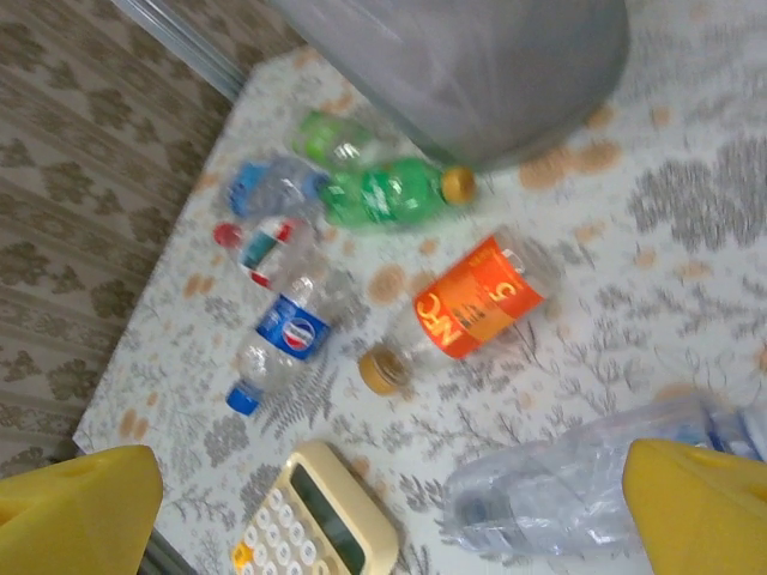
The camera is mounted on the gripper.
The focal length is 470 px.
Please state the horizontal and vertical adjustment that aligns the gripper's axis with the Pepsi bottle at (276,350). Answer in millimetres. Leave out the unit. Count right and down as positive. (-98, 157)
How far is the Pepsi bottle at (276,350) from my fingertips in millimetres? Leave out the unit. 341
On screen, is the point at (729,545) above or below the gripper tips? below
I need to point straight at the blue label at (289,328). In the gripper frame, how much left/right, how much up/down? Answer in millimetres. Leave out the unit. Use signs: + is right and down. (-83, 131)
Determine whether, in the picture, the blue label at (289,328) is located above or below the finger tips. above
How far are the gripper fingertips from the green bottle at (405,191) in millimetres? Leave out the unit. 334
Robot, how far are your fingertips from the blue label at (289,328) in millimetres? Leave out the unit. 321
